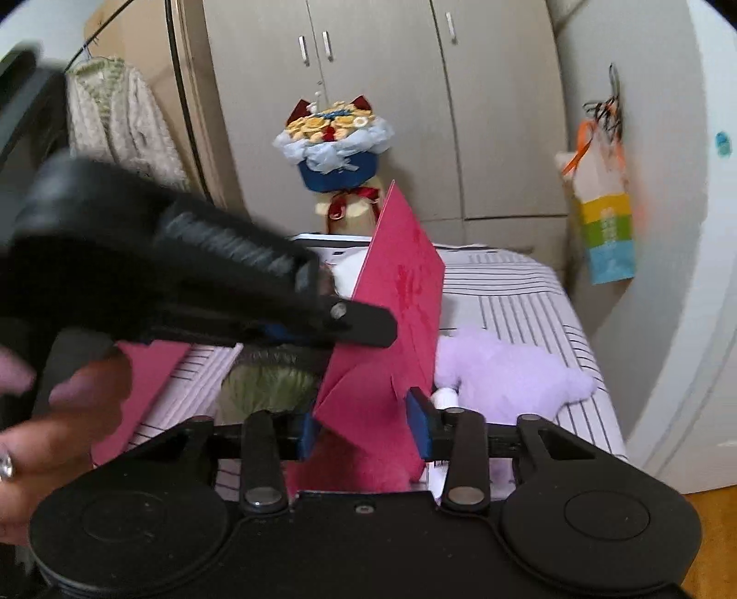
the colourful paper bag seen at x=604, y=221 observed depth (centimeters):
49.5
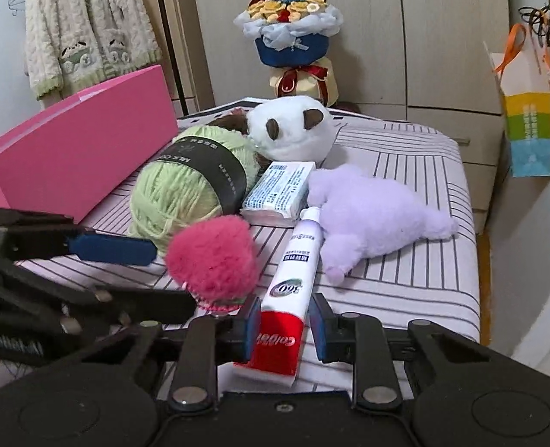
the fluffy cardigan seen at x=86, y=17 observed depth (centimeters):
86.7
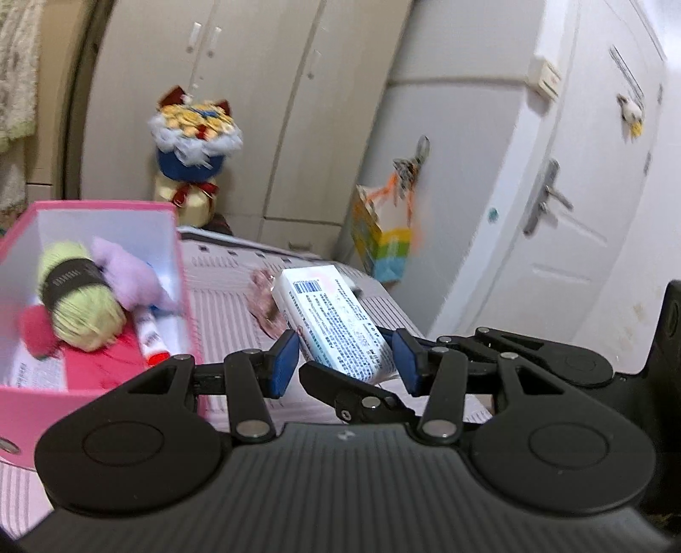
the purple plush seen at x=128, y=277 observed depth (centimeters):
25.0
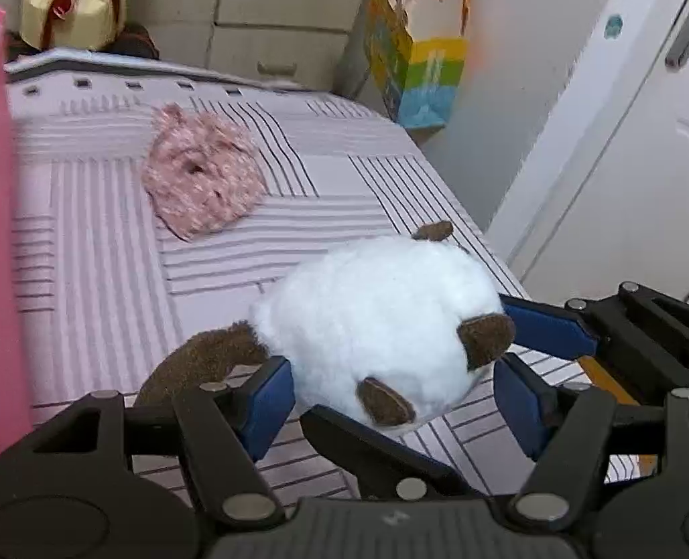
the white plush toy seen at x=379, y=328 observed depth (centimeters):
14.3
